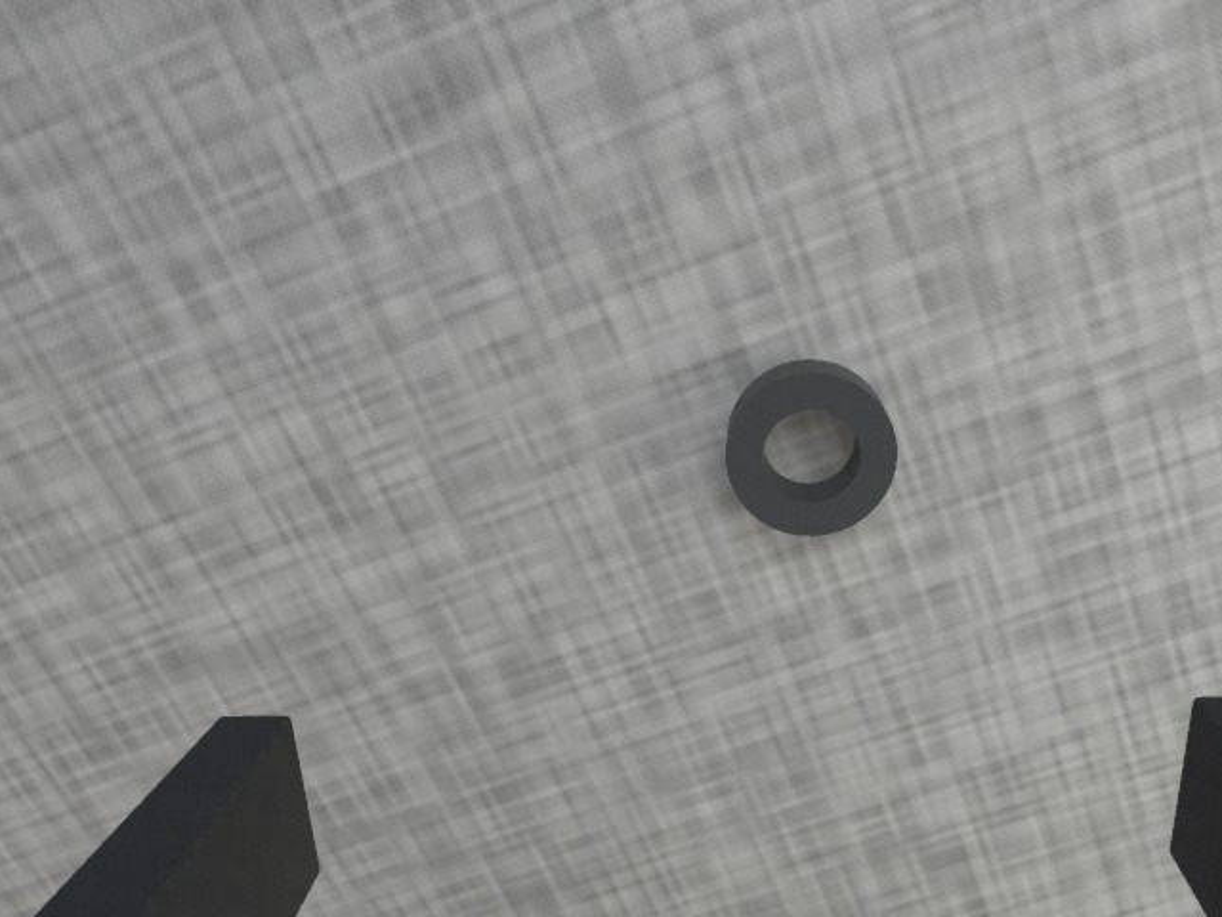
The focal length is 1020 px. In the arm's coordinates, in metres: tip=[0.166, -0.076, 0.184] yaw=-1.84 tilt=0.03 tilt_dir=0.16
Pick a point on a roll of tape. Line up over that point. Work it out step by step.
Roll of tape: at (829, 493)
Where the gripper would land: (747, 340)
Error right in the picture ≈ 0.027 m
Error up in the picture ≈ -0.050 m
Picture right, in the arm's axes = (cos(yaw), sin(yaw)) = (cos(-1.84), sin(-1.84)) = (-0.266, -0.964)
Picture up, in the arm's axes = (-sin(yaw), cos(yaw)) = (0.964, -0.266)
Move = error right * picture right + error up * picture up = 0.027 * (-0.266, -0.964) + (-0.050) * (0.964, -0.266) = (-0.055, -0.013) m
New position = tip + move = (0.166, -0.076) + (-0.055, -0.013) = (0.111, -0.089) m
Distance to move = sqrt((-0.055)^2 + (-0.013)^2) = 0.057 m
Lined up before the move (within 0.02 m)? 0.057 >= 0.02, so no
